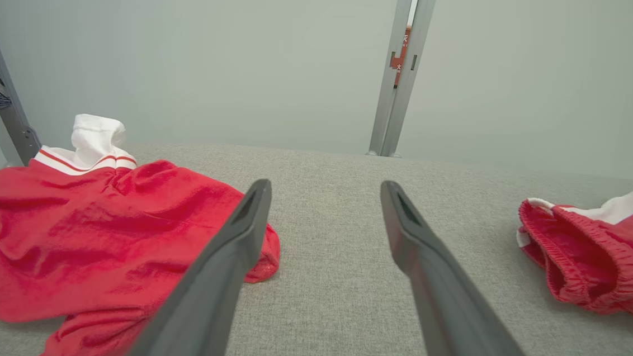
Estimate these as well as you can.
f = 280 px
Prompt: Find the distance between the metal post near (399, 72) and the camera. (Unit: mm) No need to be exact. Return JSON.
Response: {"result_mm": 662}

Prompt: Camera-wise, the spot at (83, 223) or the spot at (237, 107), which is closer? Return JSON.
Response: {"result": "spot at (83, 223)"}

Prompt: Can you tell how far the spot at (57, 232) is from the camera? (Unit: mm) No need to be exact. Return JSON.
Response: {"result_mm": 192}

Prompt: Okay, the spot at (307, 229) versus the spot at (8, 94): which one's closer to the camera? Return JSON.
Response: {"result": "spot at (307, 229)"}

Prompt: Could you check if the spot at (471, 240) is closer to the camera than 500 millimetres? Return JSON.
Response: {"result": true}

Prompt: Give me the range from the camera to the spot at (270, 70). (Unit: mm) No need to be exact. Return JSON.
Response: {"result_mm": 656}

